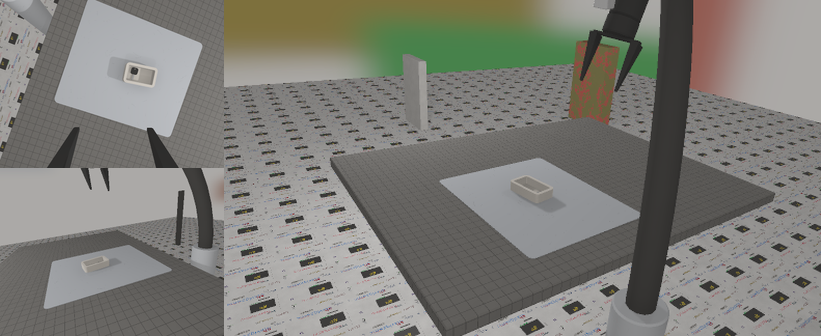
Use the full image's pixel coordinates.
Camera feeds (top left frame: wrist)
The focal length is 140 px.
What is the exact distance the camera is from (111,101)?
0.443 meters

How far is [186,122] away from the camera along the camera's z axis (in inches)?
18.65

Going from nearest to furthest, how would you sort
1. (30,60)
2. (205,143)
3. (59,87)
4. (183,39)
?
1. (59,87)
2. (183,39)
3. (205,143)
4. (30,60)

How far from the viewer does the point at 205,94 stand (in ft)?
1.558

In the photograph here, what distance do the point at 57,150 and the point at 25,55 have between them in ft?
2.996

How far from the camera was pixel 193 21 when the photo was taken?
1.497 ft

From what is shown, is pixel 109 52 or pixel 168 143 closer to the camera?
pixel 109 52

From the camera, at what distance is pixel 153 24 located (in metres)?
0.443

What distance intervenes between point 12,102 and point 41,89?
0.876 m

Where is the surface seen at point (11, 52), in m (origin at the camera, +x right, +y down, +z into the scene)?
(-0.763, -0.237, 1.065)

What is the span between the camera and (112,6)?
0.429 m

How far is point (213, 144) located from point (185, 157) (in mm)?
111

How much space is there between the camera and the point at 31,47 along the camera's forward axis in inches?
42.41

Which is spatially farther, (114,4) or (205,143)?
(205,143)

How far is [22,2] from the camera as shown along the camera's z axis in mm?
402

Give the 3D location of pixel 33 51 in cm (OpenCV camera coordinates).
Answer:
(-59.9, -25.3, 108.0)
